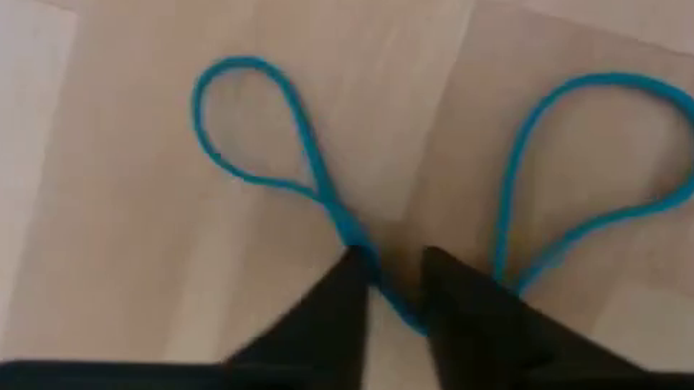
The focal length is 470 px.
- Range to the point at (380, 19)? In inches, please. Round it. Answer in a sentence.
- The point at (380, 19) lies at roughly 3 inches from the camera.
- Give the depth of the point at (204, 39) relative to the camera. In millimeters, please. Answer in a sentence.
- Along the camera's viewing axis, the point at (204, 39) is 80 millimeters out.
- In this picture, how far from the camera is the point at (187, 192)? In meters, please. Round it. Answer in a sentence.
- From the lens, the point at (187, 192) is about 0.09 meters away.
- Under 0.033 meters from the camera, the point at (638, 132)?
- No.
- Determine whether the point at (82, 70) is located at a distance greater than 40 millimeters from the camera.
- Yes.
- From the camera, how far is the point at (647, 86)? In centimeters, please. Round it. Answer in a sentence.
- The point at (647, 86) sits 7 centimeters from the camera.
